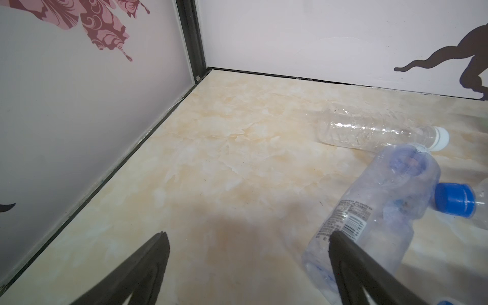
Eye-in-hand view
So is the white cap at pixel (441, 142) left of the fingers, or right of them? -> Right.
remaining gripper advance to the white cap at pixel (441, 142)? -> 13.6 centimetres.
